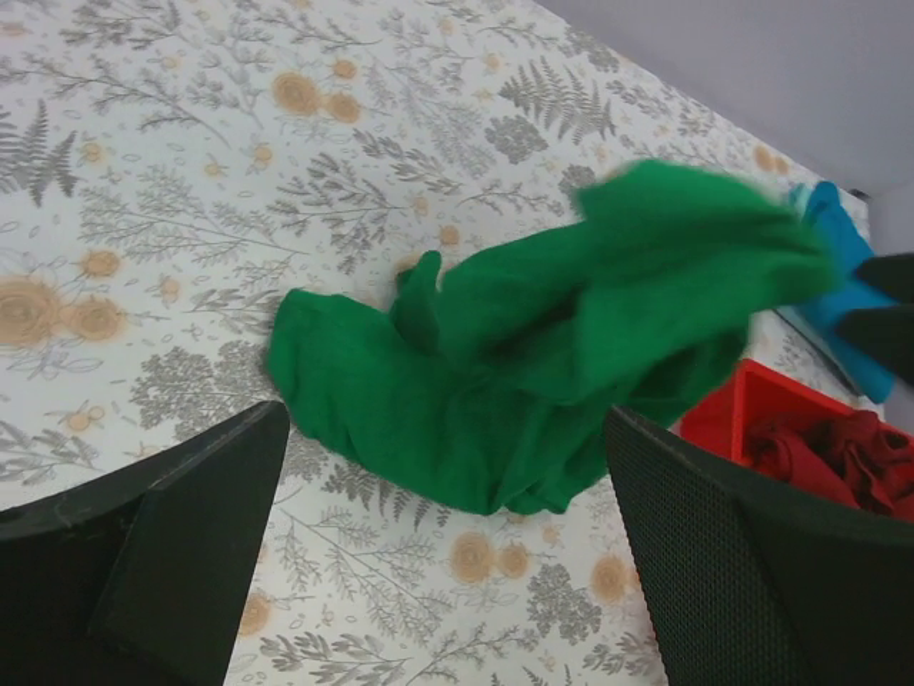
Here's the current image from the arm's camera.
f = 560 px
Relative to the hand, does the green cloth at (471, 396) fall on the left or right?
right

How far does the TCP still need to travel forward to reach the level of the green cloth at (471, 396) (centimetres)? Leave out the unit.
16.5

